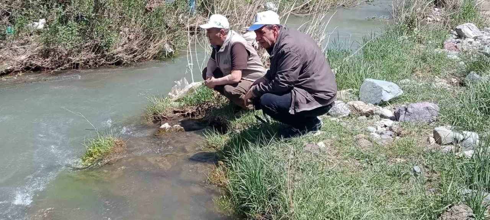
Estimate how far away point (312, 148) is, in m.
3.75
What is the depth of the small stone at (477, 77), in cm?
500.8
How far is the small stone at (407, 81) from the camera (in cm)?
531.2
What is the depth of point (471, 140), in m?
3.52
